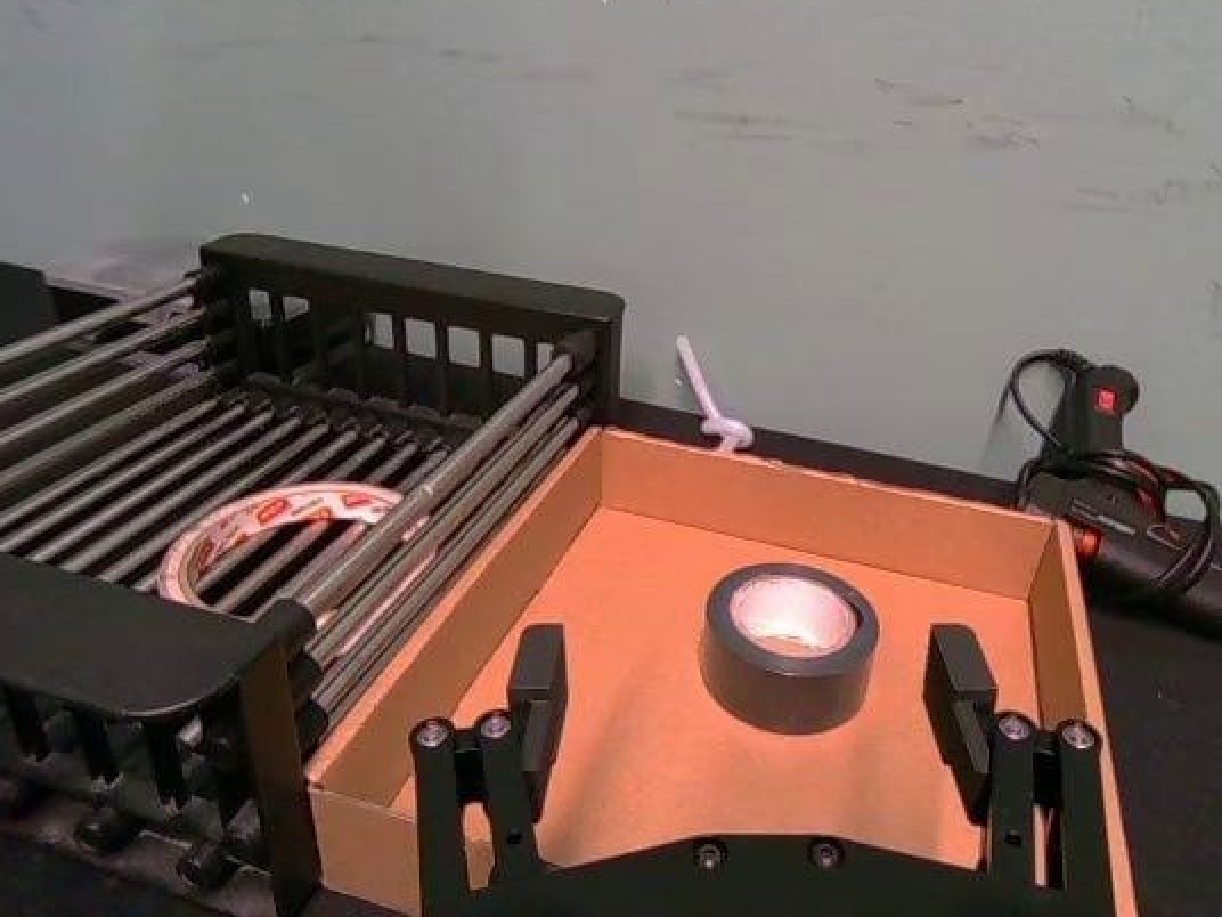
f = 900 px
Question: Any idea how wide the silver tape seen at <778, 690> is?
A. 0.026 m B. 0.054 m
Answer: B.

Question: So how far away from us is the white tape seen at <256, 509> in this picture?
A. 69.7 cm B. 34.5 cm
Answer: B.

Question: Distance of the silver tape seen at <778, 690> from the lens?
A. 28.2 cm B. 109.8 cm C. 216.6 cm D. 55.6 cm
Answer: A.

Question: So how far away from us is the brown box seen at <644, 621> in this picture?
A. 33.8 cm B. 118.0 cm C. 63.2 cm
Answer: A.

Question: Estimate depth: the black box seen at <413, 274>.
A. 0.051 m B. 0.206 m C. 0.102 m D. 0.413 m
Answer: D.

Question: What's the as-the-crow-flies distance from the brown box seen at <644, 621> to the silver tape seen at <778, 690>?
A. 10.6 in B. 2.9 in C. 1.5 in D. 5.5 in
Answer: B.

